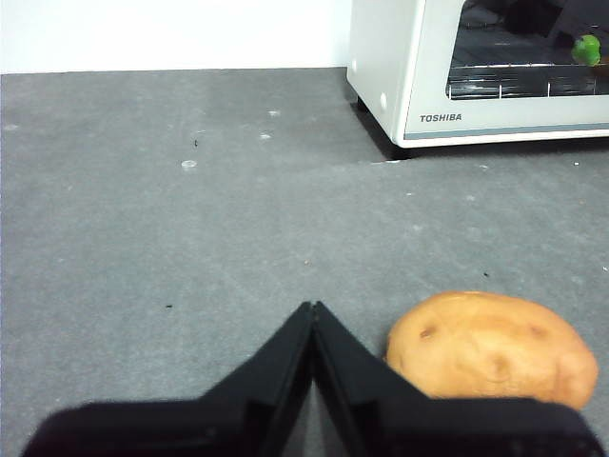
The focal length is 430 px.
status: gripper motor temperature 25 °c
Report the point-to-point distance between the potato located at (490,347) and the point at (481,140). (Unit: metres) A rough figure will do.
0.29 m
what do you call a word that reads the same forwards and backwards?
a word like that is called a palindrome.
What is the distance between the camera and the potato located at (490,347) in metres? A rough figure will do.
0.19 m
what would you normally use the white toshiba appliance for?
it looks like a toaster oven, which is normally used for heating, toasting or baking food.
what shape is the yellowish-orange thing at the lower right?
it's a rounded, lumpy oval.
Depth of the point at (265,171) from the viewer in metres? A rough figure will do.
0.43 m
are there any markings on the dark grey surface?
yes, it has a few small pale spots and some tiny dark specks scattered on it.
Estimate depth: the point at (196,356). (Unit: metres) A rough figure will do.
0.25 m
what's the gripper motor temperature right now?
25 °c
